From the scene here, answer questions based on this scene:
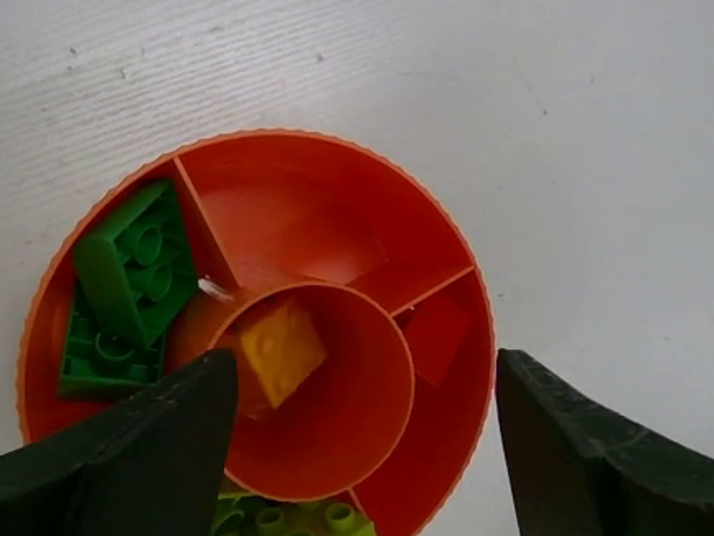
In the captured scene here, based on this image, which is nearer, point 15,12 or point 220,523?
point 220,523

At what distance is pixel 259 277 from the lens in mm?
187

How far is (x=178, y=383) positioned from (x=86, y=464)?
0.037m

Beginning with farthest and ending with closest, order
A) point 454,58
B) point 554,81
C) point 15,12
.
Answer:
point 554,81
point 454,58
point 15,12

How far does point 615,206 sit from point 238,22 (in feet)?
0.734

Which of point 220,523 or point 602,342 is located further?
point 602,342

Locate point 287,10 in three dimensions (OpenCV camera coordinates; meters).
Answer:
(-0.030, -0.113, 0.289)

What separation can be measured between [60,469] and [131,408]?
0.083ft

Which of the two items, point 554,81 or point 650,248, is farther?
point 650,248

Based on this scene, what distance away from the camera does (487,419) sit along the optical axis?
33.5cm

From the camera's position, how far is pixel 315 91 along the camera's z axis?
29.5 cm

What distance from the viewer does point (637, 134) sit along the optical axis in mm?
363

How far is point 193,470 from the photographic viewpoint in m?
0.119

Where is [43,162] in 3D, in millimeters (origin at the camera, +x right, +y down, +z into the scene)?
(-122, -41, 258)

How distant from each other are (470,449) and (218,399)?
0.115 m

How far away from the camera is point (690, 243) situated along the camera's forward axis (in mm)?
382

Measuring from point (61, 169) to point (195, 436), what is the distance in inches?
7.04

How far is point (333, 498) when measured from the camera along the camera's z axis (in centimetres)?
21.2

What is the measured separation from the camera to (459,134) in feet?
1.057

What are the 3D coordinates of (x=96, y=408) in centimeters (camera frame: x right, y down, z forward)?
(-8.6, 4.7, 21.6)

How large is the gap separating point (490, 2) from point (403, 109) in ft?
0.245

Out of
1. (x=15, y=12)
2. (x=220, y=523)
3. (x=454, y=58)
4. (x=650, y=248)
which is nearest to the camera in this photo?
(x=220, y=523)

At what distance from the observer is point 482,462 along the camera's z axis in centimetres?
33.6
